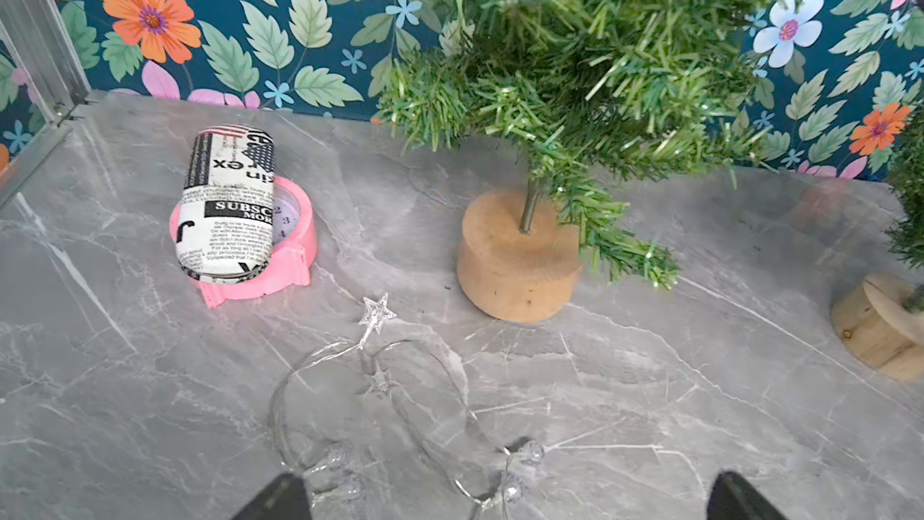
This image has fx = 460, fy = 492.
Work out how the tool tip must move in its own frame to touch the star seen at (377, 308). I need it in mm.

The hand-frame displacement from the fingertips to the star seen at (377, 308) is 114 mm to the left, 129 mm down and 246 mm forward.

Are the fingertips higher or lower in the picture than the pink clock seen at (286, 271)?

The fingertips are lower in the picture.

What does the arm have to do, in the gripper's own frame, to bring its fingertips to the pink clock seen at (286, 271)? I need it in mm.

In the end effector's frame, the offset from the fingertips to the pink clock seen at (286, 271) is 190 mm to the left, 107 mm down and 263 mm forward.

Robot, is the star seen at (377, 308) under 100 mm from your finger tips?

no

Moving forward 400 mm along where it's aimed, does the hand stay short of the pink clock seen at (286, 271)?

no

